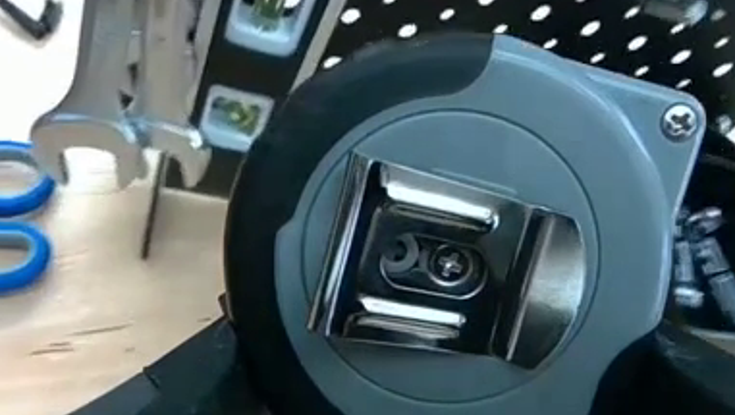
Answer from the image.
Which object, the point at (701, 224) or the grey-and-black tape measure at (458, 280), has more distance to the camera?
The point at (701, 224) is further away.

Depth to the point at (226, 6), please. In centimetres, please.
Estimated at 20.7 centimetres.

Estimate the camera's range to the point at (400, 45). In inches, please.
It's about 3.3 inches away.

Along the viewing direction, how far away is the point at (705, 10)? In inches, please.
Roughly 10.3 inches.

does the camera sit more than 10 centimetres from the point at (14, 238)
yes

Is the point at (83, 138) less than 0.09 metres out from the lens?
no

